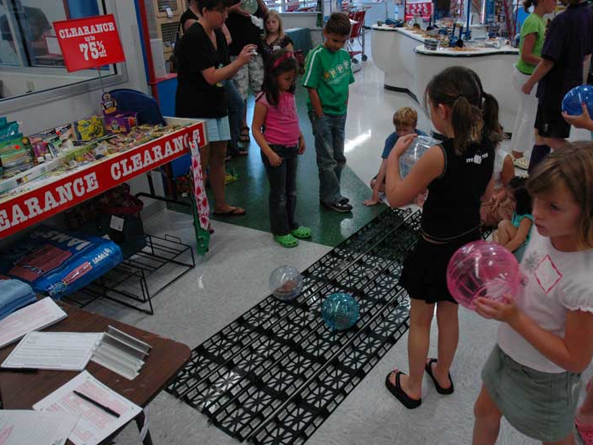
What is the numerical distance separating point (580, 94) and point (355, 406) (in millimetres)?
1804

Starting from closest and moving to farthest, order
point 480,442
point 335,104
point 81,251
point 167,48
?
point 480,442 → point 81,251 → point 335,104 → point 167,48

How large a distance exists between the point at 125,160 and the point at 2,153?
596 millimetres

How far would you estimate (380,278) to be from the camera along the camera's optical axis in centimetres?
292

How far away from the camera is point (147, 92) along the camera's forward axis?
363cm

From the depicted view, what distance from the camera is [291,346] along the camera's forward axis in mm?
2398

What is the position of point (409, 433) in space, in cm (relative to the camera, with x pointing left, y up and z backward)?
(-45, -84, -191)

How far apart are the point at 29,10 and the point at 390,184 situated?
3.65 meters

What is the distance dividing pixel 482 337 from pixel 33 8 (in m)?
4.06

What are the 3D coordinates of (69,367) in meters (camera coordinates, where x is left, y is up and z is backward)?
(0.62, -0.40, -1.35)

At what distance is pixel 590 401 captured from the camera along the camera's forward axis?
1.78 metres

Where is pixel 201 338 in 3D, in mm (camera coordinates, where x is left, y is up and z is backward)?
(491, -598, -2521)

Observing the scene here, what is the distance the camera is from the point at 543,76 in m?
3.51

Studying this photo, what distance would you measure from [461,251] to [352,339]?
1.21 m

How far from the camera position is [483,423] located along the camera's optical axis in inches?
58.7

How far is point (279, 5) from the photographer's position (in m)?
11.3

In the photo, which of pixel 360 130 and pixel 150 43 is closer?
pixel 150 43

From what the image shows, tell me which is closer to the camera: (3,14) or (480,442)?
(480,442)

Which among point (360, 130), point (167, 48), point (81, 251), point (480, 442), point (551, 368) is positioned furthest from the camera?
point (360, 130)

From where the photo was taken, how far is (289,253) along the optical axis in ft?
10.7

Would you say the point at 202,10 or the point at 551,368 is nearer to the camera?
the point at 551,368

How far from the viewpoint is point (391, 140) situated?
11.8 ft

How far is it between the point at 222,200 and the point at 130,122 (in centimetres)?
96
